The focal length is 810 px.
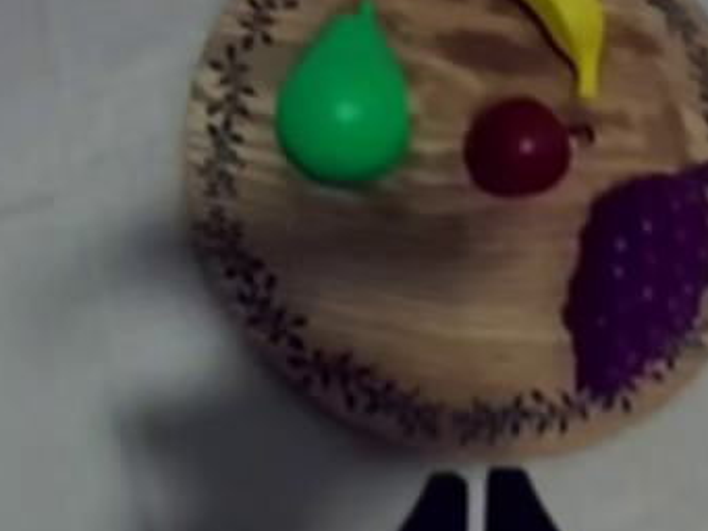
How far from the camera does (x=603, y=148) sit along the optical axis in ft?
1.33

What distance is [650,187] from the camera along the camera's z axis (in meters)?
0.36

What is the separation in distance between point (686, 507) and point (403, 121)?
24.7cm

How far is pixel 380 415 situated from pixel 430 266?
7.6 centimetres

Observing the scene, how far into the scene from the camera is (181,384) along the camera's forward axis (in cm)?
36.9

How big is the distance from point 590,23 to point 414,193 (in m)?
0.13

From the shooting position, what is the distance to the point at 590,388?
37.5 cm

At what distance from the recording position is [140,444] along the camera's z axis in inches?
14.28

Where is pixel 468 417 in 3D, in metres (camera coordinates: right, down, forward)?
(0.053, 0.071, 0.370)

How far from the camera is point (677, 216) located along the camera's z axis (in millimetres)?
349

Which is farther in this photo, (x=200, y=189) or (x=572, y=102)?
(x=572, y=102)

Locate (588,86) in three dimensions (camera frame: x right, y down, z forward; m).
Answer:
(0.120, -0.095, 0.400)

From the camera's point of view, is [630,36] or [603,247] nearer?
[603,247]

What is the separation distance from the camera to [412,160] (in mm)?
394

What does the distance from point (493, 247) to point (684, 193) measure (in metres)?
0.10

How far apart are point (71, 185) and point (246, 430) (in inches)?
5.69

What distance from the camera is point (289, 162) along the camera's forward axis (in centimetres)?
38.4

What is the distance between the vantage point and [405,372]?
1.221 ft

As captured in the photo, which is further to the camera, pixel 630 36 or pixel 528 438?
pixel 630 36

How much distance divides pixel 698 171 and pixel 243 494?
0.27m

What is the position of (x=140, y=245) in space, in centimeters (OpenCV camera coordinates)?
(-10.2, -1.0, 37.6)
